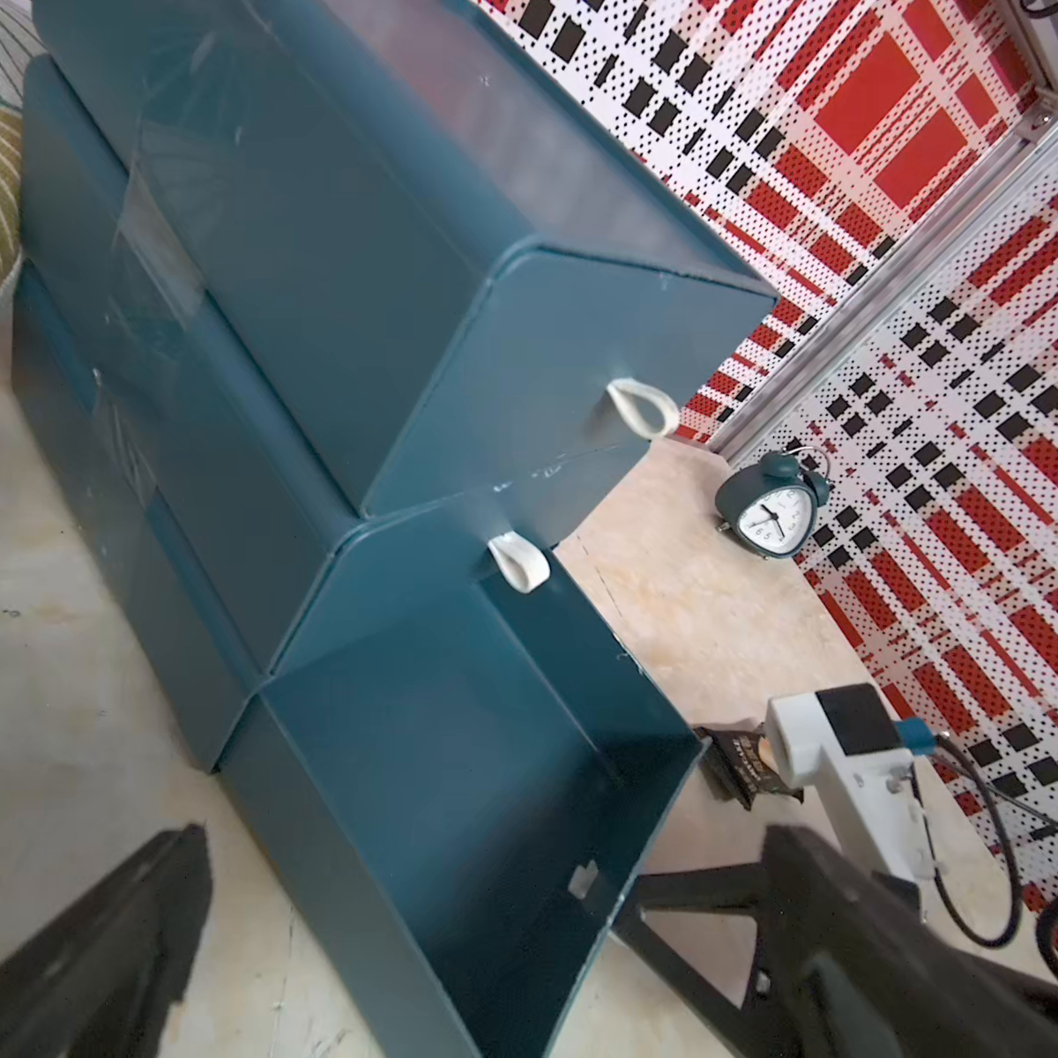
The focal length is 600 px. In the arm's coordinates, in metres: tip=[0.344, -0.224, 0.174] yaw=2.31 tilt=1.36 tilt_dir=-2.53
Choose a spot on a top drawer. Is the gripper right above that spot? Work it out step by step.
Top drawer: at (450, 258)
Going straight down, the gripper lands at: (217, 1053)
Error right in the picture ≈ -0.037 m, ignoring height (the point only appears right of the landing spot because of the viewpoint)
Error up in the picture ≈ 0.071 m
Picture right, in the arm's axes = (cos(yaw), sin(yaw)) = (cos(2.31), sin(2.31)) = (-0.674, 0.739)
Picture up, in the arm's axes = (-sin(yaw), cos(yaw)) = (-0.739, -0.674)
Move = error right × picture right + error up × picture up = -0.037 × (-0.674, 0.739) + 0.071 × (-0.739, -0.674) = (-0.028, -0.075) m
Goal = tip + move = (0.344, -0.224) + (-0.028, -0.075) = (0.316, -0.299) m
Length of the move = √((-0.028)² + (-0.075)²) = 0.080 m
Lined up (within 0.02 m)? 0.080 ≥ 0.02, so no
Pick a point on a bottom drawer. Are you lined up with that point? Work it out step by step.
Bottom drawer: at (456, 773)
Going straight down, the gripper lands at: (217, 1053)
Error right in the picture ≈ 0.079 m
Error up in the picture ≈ 0.104 m
Picture right, in the arm's axes = (cos(yaw), sin(yaw)) = (cos(2.31), sin(2.31)) = (-0.674, 0.739)
Picture up, in the arm's axes = (-sin(yaw), cos(yaw)) = (-0.739, -0.674)
Move = error right × picture right + error up × picture up = 0.079 × (-0.674, 0.739) + 0.104 × (-0.739, -0.674) = (-0.130, -0.012) m
Goal = tip + move = (0.344, -0.224) + (-0.130, -0.012) = (0.214, -0.236) m
Length of the move = √((-0.130)² + (-0.012)²) = 0.131 m
Lined up (within 0.02 m)? 0.131 ≥ 0.02, so no
